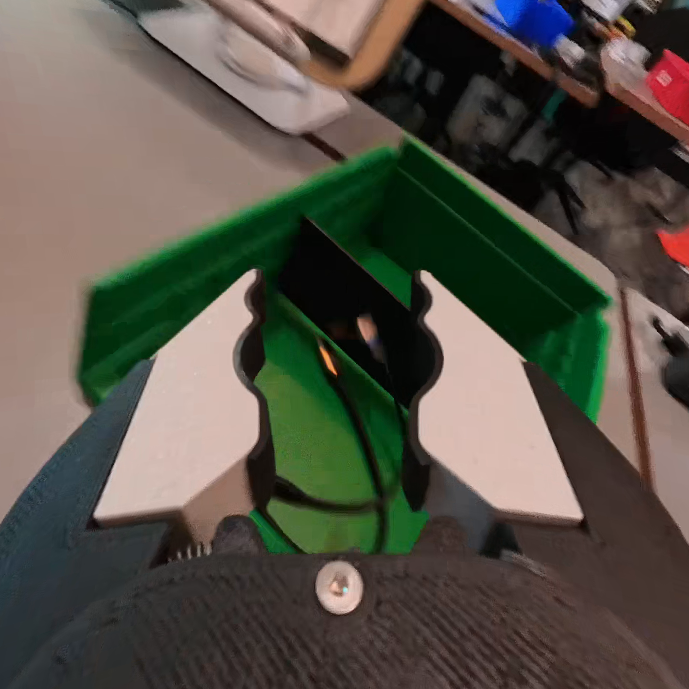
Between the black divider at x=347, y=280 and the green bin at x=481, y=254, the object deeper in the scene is the green bin.
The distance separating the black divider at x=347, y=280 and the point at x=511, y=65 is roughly 1535 mm.
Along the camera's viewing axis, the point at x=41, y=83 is 327 mm out.
